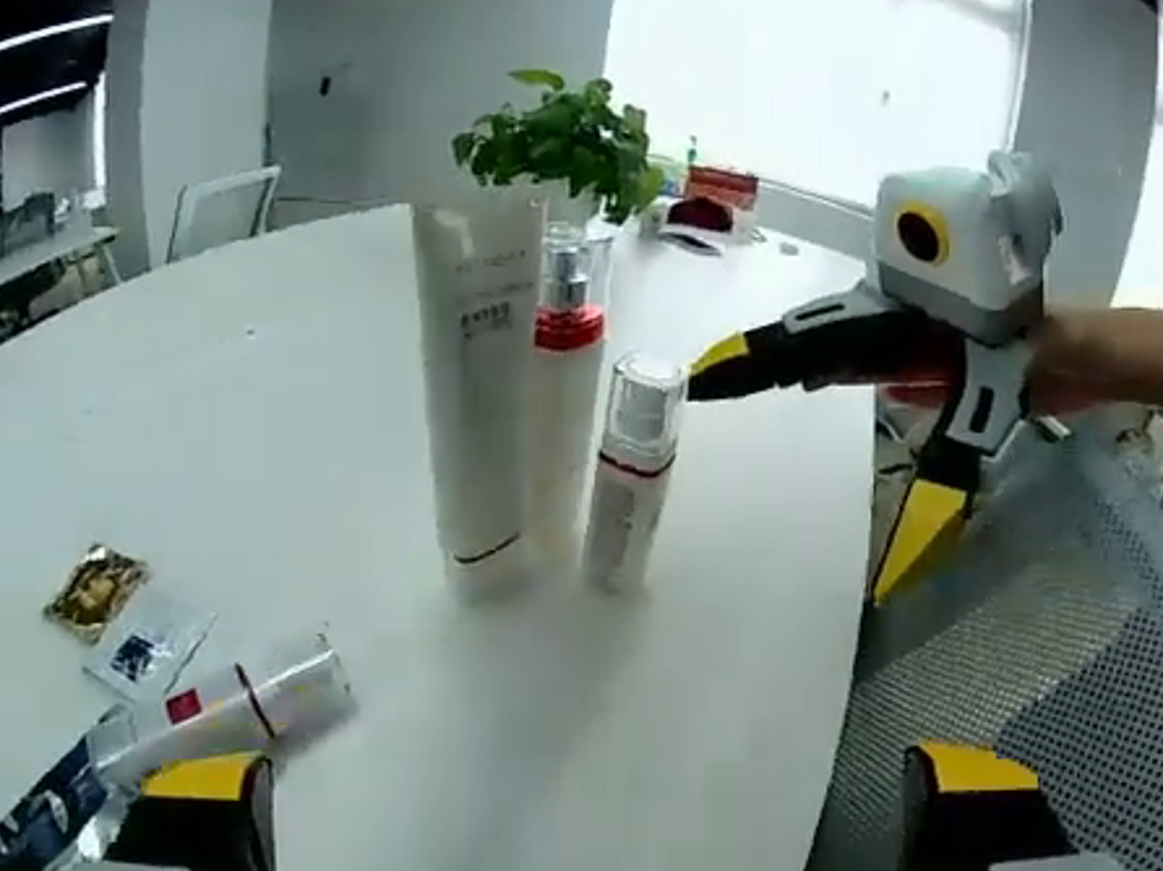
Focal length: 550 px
<question>Tell me the distance from the viewpoint to the potted plant. (in cm) Number only.</question>
<answer>79.5</answer>
<question>For my lab report, what is the width of the small tube near x=645, y=397? (in cm) Number only.</question>
<answer>3.2</answer>
<question>What distance is the small tube near x=645, y=397 from the camera at? (in cm) Number only.</question>
<answer>21.3</answer>
